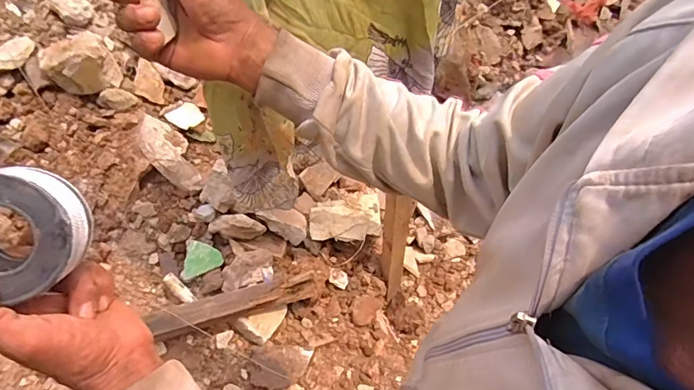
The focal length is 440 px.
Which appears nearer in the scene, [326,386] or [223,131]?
[223,131]

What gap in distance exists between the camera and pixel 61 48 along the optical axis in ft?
3.365

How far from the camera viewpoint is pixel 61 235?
28.0 centimetres

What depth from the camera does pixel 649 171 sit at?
18.3cm

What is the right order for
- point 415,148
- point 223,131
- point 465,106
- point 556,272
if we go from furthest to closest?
point 465,106 > point 223,131 > point 415,148 > point 556,272

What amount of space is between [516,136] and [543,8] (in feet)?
6.206

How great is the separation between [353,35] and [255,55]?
1.116 ft

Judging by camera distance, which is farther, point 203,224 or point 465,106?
point 465,106

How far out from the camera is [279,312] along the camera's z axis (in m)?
1.084

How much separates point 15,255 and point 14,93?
996 mm

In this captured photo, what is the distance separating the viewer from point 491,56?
1.753 meters

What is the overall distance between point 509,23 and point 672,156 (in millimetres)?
1852

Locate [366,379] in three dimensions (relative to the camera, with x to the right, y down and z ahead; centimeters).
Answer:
(5.1, 48.6, 116.0)

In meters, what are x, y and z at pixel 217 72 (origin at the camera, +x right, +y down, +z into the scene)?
(-0.113, -0.107, 0.386)

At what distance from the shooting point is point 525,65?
72.80 inches

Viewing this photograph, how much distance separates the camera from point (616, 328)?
0.585 feet

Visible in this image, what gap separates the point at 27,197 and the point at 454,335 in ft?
0.977

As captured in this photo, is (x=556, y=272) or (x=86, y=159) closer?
(x=556, y=272)

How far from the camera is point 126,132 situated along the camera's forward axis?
110.4 centimetres

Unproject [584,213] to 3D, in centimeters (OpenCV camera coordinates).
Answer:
(10.7, 0.8, 19.9)

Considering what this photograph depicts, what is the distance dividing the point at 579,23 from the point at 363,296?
169.3 cm

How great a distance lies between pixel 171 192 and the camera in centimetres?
113.6

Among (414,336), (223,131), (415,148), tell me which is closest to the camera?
(415,148)
